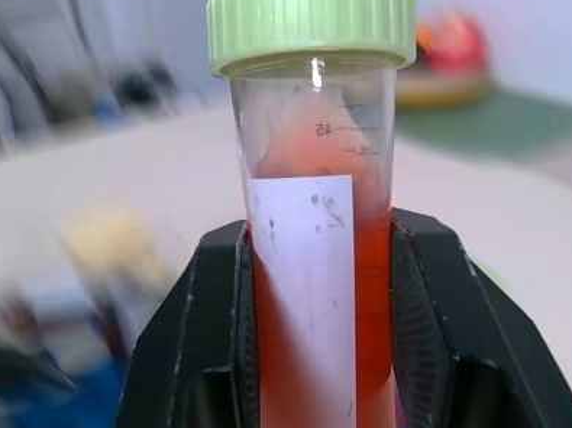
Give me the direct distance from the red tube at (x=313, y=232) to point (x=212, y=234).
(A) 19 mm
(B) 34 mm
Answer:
(A) 19 mm
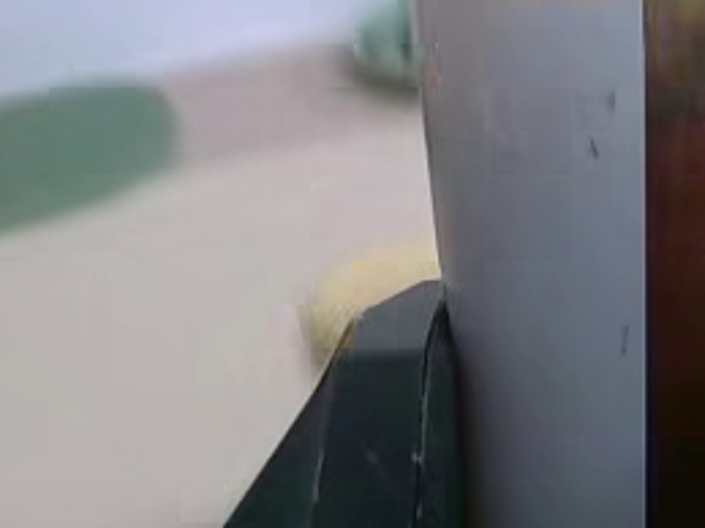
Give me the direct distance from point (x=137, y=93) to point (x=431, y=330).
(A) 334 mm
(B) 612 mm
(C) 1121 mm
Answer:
(B) 612 mm
